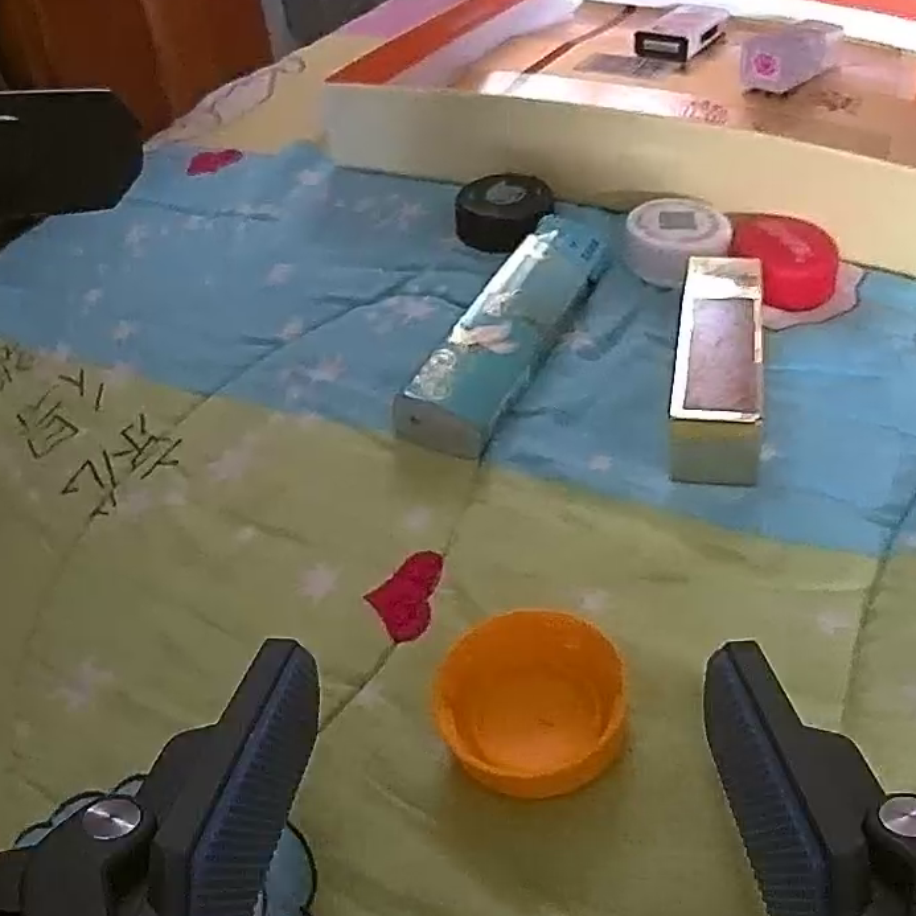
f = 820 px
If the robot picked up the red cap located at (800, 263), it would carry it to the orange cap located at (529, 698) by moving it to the left in the frame.
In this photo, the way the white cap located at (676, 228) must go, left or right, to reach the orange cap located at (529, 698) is left.
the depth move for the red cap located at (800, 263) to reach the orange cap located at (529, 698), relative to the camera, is closer
